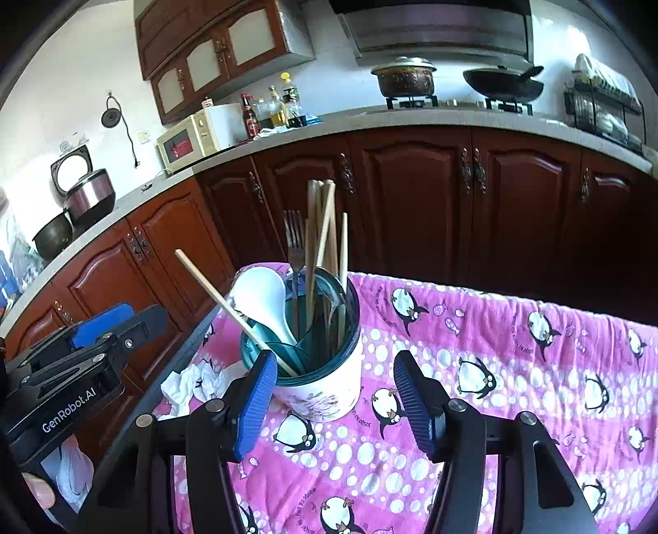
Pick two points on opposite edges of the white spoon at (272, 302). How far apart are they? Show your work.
True size ≈ 4.7 cm
Edge pixels: (258, 322), (284, 286)
Size in the image = √((284 − 258)² + (322 − 286)²) = 44 px
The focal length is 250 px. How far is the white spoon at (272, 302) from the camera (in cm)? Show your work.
Distance = focal length × true size ÷ size in the image = 250 × 4.7 ÷ 44 = 26.7 cm
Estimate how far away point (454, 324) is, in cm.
29.6
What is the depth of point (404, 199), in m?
0.793
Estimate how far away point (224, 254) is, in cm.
130.9
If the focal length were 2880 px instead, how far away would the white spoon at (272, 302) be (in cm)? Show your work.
Distance = focal length × true size ÷ size in the image = 2880 × 4.7 ÷ 44 = 307.6 cm
